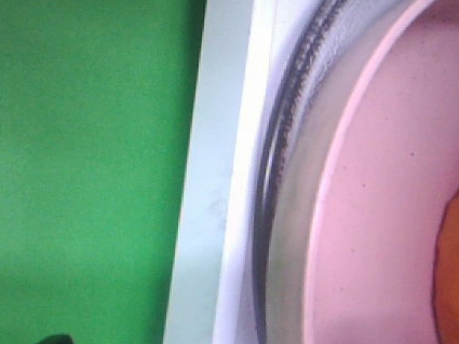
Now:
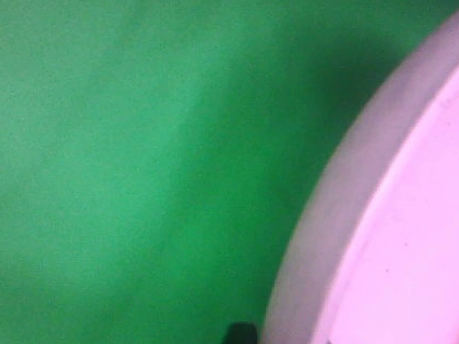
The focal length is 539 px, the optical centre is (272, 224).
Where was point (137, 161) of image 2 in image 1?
out of view
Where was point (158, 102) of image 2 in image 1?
out of view
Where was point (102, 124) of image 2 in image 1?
out of view
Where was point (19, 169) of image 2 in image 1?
out of view
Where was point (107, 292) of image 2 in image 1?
out of view
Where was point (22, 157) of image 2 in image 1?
out of view
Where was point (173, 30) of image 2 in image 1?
out of view
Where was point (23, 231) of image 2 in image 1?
out of view
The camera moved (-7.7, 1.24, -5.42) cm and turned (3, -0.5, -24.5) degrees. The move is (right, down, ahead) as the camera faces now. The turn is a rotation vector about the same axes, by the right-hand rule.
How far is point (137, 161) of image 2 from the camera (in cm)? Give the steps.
Same point in image 1: out of view, so can't triangulate
Depth by eye ~ 17.5 cm
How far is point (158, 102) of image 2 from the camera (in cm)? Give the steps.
Same point in image 1: out of view, so can't triangulate
Depth by eye ~ 17.3 cm
